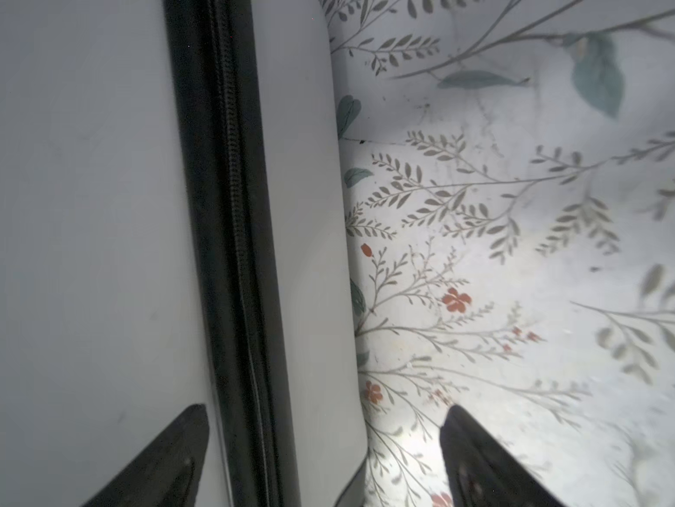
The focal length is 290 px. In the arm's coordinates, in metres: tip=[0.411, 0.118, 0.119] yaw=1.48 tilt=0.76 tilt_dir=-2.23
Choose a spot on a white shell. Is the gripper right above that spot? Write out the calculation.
White shell: pixel (58, 227)
Going straight down, the gripper lands at: (433, 329)
Offset right in the picture ≈ -0.057 m
Offset up in the picture ≈ 0.059 m
Picture right, in the arm's axes = (cos(yaw), sin(yaw)) = (cos(1.48), sin(1.48)) = (0.091, 0.996)
Picture up, in the arm's axes = (-sin(yaw), cos(yaw)) = (-0.996, 0.091)
Move = offset right × picture right + offset up × picture up = -0.057 × (0.091, 0.996) + 0.059 × (-0.996, 0.091) = (-0.064, -0.051) m
Goal = tip + move = (0.411, 0.118) + (-0.064, -0.051) = (0.347, 0.067) m
Distance to move = √((-0.064)² + (-0.051)²) = 0.082 m
Lined up (within 0.02 m)? 0.082 ≥ 0.02, so no
